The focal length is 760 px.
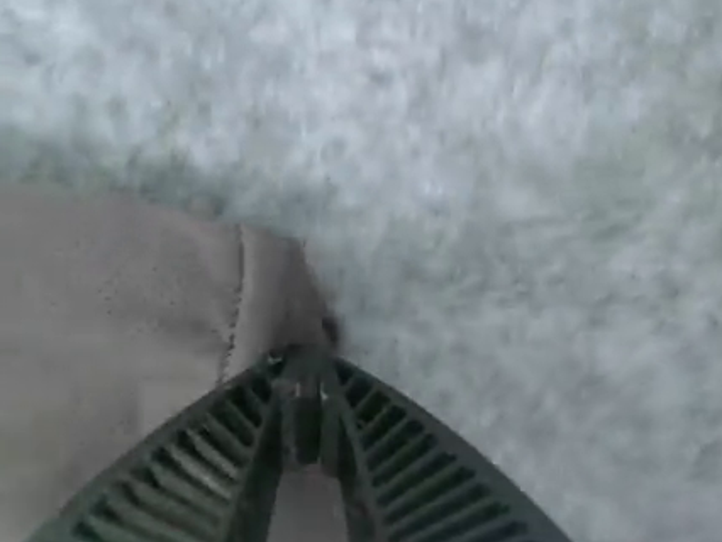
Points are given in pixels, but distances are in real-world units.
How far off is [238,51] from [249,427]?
59 millimetres

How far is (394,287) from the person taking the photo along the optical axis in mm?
132

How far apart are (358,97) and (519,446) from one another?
0.227 feet

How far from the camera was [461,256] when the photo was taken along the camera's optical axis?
132mm

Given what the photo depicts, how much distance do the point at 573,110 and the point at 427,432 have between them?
0.060 m

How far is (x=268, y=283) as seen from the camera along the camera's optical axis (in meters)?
0.123

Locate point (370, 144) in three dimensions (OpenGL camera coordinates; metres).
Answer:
(0.002, 0.021, -0.127)

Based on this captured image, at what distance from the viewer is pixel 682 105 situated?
13.0 centimetres

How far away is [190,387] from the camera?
127 mm

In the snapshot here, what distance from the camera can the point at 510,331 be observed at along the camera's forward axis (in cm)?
13.6

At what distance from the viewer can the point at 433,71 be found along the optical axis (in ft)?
0.410

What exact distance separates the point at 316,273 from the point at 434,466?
41 mm

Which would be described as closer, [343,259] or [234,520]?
[234,520]

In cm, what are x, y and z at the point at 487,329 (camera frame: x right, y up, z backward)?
(2.2, -1.0, -13.5)

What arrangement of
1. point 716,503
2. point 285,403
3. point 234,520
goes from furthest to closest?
1. point 716,503
2. point 285,403
3. point 234,520

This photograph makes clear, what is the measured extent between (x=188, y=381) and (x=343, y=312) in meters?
0.028

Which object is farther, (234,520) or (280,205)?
(280,205)

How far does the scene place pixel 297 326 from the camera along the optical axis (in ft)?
0.416

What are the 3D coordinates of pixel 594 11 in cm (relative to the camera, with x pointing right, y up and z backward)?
(3.9, 4.3, -12.5)

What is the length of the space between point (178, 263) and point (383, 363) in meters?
0.040

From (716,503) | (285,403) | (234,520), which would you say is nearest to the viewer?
(234,520)

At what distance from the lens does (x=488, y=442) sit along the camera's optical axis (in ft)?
0.459
